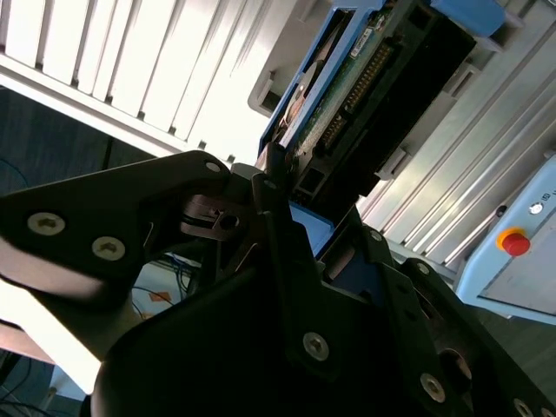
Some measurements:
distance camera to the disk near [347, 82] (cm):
12.8
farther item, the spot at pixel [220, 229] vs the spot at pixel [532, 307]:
spot at pixel [532, 307]
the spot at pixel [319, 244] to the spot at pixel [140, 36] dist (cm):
34.4
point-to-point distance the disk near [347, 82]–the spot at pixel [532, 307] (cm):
57.6
